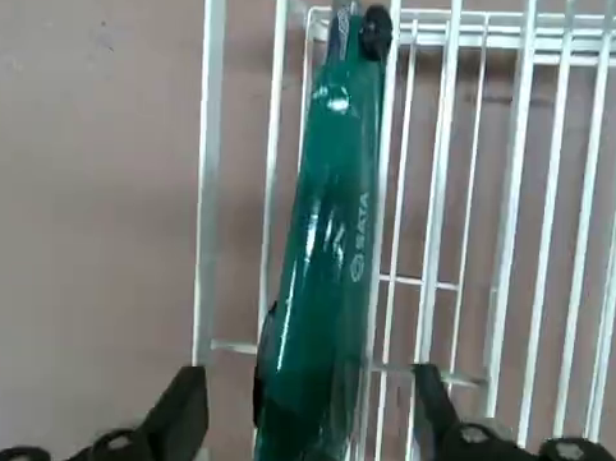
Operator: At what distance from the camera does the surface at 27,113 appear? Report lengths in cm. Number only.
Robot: 35.7
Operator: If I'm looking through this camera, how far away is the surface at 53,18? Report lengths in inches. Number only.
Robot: 13.5
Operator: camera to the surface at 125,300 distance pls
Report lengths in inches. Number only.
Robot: 14.2
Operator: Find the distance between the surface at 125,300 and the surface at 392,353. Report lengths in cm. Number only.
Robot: 19.0
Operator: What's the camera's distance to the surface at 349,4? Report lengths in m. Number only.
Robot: 0.142
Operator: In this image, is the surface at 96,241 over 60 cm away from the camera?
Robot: No
